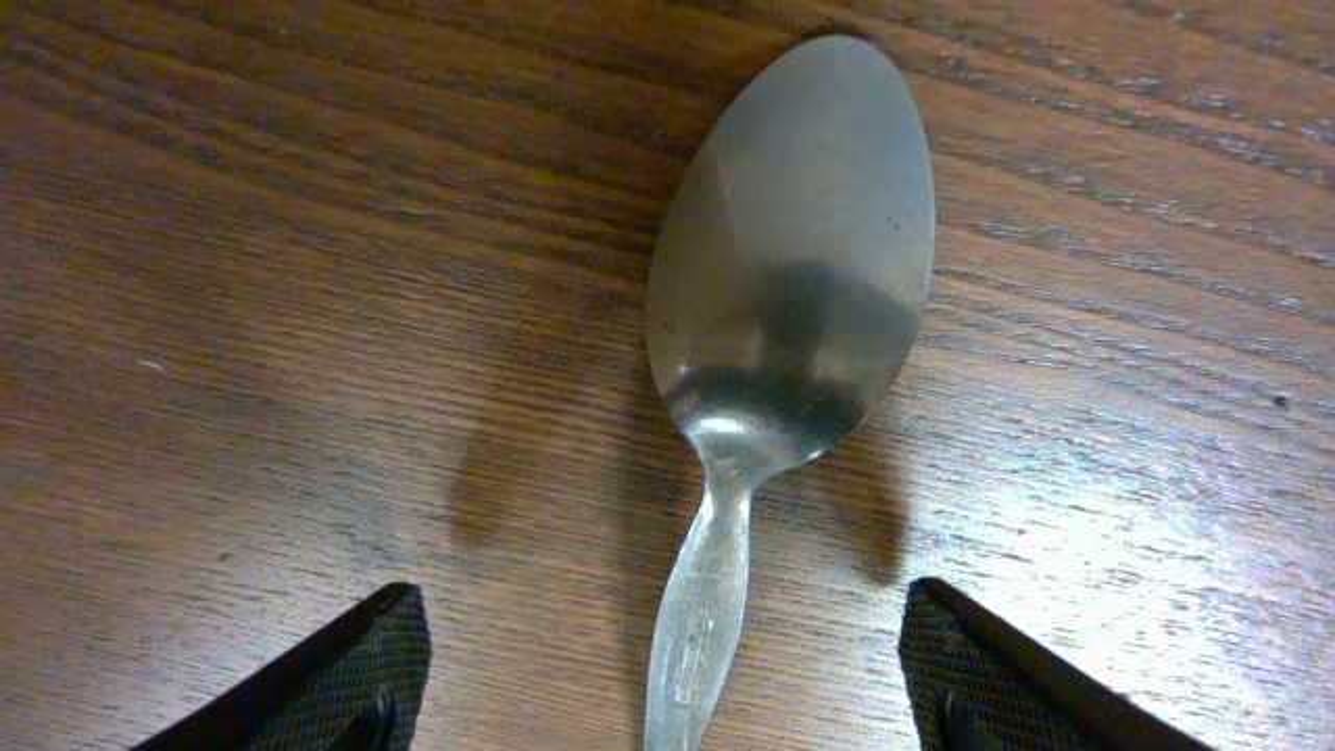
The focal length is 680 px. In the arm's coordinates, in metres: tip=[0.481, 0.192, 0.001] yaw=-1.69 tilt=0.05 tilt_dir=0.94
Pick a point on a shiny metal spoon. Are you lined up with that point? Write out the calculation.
Shiny metal spoon: pixel (789, 274)
Spot straight below the gripper: (663, 606)
Gap right in the picture ≈ 0.013 m
Gap up in the picture ≈ 0.051 m
Picture right, in the arm's axes = (cos(yaw), sin(yaw)) = (cos(-1.69), sin(-1.69)) = (-0.119, -0.993)
Picture up, in the arm's axes = (-sin(yaw), cos(yaw)) = (0.993, -0.119)
Move = gap right × picture right + gap up × picture up = 0.013 × (-0.119, -0.993) + 0.051 × (0.993, -0.119) = (0.049, -0.019) m
Goal = tip + move = (0.481, 0.192) + (0.049, -0.019) = (0.530, 0.173) m
Distance to move = √(0.049² + (-0.019)²) = 0.053 m
Lined up (within 0.02 m)? 0.053 ≥ 0.02, so no
